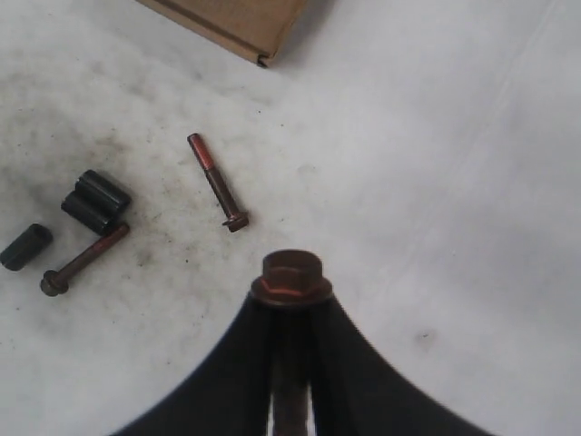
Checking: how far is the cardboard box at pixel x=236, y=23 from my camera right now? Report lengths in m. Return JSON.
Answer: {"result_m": 0.305}
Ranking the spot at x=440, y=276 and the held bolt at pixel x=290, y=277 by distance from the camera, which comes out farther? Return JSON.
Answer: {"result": "spot at x=440, y=276"}
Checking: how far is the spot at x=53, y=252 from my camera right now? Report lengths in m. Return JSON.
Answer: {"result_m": 0.337}
